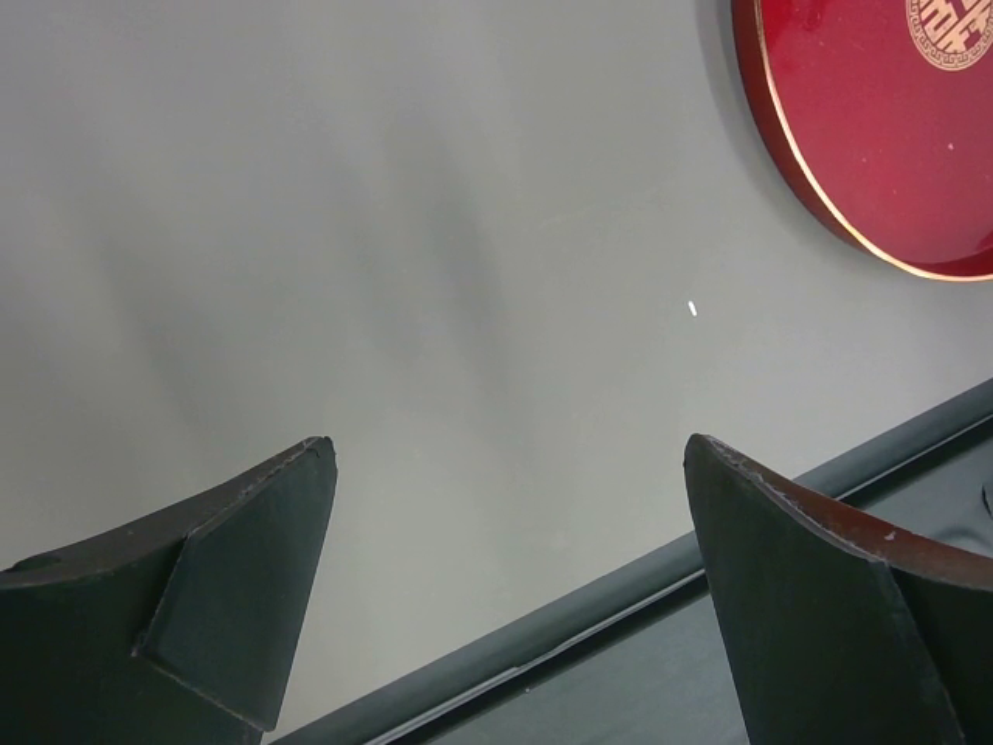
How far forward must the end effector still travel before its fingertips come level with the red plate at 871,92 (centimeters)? Approximately 24.2 cm
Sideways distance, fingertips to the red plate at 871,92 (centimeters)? Right: 19.3 cm
